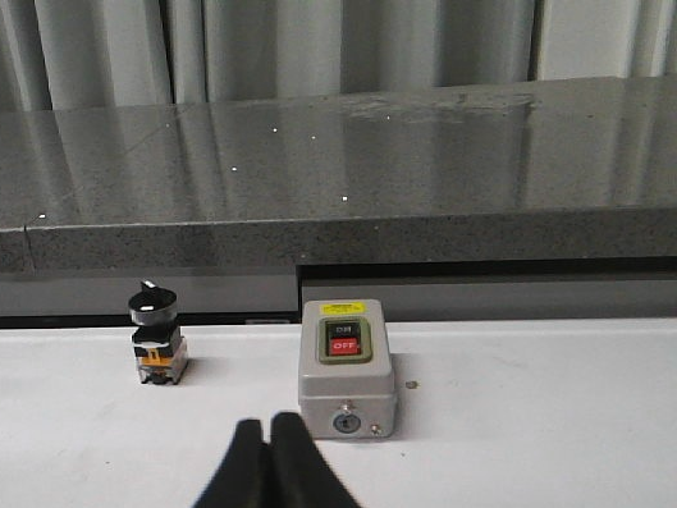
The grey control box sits 15 inches from the camera.
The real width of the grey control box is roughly 2 inches.
